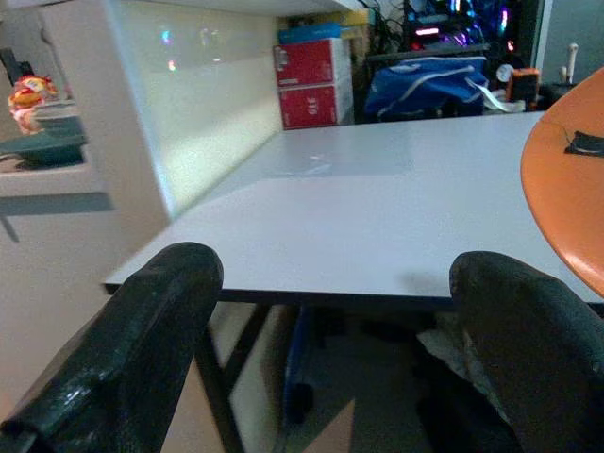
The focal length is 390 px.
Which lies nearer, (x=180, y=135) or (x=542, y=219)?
(x=542, y=219)

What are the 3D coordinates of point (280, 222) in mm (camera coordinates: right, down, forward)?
(-31, -2, 479)

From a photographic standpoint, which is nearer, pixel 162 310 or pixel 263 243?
pixel 162 310

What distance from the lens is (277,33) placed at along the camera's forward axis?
1.009 meters

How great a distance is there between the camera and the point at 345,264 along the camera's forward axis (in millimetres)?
366

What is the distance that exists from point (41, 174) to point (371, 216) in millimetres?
495

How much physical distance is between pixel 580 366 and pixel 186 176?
585 mm

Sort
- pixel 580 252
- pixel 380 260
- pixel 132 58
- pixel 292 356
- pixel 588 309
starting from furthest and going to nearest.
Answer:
pixel 292 356, pixel 132 58, pixel 380 260, pixel 580 252, pixel 588 309

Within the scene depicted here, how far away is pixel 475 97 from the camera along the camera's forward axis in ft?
3.111

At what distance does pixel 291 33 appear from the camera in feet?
3.263

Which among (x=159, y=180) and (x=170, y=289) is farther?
(x=159, y=180)

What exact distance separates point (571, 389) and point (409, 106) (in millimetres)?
1023

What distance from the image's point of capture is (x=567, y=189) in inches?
10.25

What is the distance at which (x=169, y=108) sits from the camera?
54.6 centimetres

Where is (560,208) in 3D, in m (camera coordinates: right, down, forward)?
(0.171, -0.011, 0.257)

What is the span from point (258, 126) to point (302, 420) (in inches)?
29.96

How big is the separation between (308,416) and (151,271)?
1.071m

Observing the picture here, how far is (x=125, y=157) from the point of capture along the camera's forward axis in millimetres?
505

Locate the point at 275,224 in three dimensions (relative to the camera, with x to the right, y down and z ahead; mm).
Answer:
(-38, 0, 475)

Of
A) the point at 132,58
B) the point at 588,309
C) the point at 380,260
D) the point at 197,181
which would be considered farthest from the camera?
the point at 197,181

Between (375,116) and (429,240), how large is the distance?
0.743 metres

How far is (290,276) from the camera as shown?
357mm

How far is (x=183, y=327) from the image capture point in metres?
0.077
